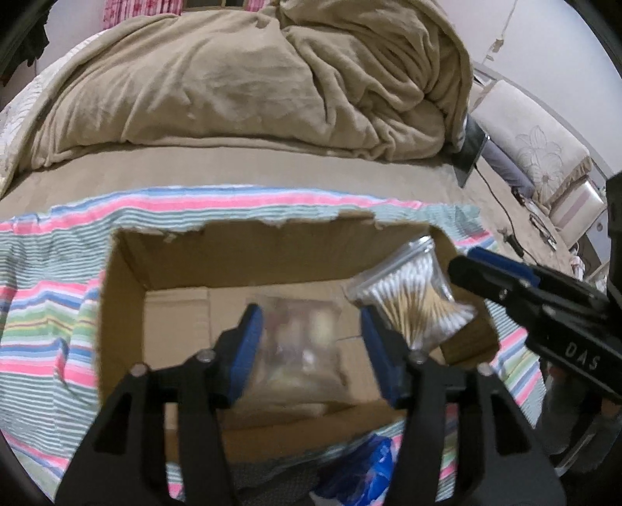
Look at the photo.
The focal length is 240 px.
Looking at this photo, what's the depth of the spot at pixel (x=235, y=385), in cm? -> 7.0 centimetres
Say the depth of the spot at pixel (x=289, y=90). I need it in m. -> 0.303 metres
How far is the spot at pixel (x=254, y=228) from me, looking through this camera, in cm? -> 14.3 centimetres
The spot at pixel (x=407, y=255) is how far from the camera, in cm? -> 18.7 centimetres
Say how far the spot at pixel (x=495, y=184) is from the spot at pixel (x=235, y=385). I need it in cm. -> 98.9 centimetres
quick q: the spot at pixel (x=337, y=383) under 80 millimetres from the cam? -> Nope
